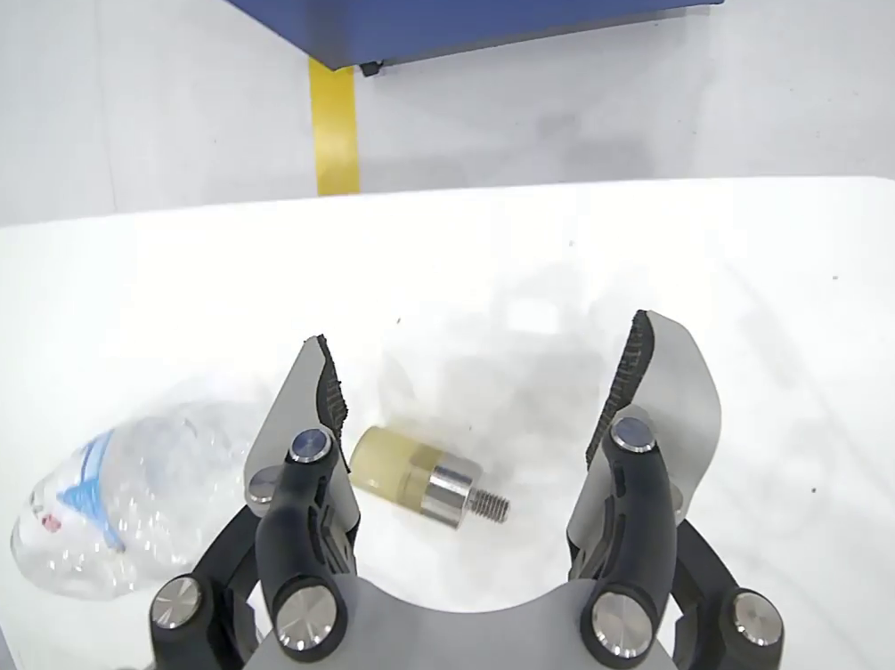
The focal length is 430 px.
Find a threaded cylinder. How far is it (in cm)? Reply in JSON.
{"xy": [421, 480], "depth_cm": 14.9}
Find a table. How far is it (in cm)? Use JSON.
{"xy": [736, 274], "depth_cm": 12.4}
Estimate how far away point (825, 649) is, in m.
0.132
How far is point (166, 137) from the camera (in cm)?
93.6
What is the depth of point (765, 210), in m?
0.119
